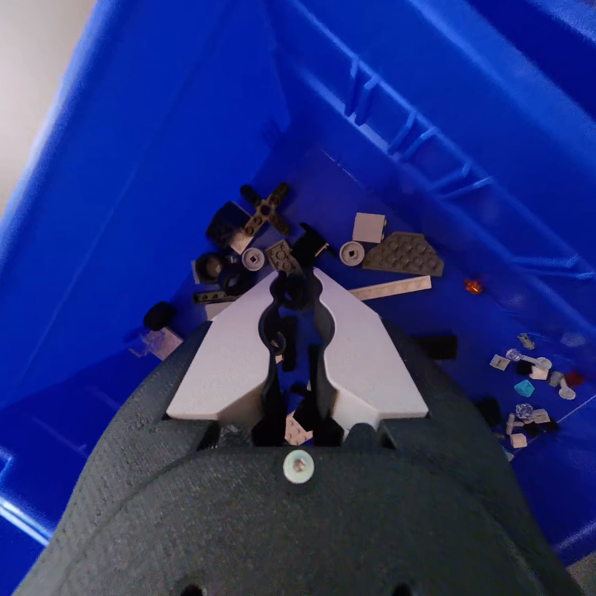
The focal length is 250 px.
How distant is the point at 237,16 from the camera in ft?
0.262

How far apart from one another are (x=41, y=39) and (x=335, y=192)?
0.211 m

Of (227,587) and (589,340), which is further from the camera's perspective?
(589,340)

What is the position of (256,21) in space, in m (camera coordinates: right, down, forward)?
(-0.014, -0.095, 0.086)

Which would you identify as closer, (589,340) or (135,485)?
(135,485)

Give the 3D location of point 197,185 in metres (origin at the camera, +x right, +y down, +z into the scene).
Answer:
(-0.049, -0.055, 0.122)

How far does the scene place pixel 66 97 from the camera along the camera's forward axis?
0.063m

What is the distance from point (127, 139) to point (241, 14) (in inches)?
2.15

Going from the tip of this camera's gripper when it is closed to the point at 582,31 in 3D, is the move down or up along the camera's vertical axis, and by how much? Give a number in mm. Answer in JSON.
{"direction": "up", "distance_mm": 41}

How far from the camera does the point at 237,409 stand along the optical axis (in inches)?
2.59

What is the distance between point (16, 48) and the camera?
0.162 meters

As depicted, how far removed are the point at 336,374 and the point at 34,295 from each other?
0.114 m

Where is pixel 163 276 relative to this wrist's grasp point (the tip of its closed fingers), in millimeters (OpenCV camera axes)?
(-83, 3, 2)

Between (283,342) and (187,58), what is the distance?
0.446ft

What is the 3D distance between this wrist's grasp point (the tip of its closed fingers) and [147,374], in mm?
127

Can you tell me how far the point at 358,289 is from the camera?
0.523 feet

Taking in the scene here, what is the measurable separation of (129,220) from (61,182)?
30mm

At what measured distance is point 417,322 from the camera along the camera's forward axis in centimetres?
16.5

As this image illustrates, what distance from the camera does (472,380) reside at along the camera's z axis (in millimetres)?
169

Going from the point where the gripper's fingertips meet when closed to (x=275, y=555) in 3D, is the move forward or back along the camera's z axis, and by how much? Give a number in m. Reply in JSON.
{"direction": "back", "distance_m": 0.112}

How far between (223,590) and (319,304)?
0.266 feet

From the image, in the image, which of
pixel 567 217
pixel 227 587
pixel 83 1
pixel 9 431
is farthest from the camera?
pixel 83 1

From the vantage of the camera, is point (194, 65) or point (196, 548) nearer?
point (196, 548)

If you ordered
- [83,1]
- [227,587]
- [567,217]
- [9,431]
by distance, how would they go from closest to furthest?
1. [227,587]
2. [567,217]
3. [9,431]
4. [83,1]

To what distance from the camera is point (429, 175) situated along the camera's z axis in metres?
0.098

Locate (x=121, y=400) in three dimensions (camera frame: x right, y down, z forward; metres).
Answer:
(-0.106, 0.061, 0.150)

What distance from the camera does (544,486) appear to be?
0.508ft
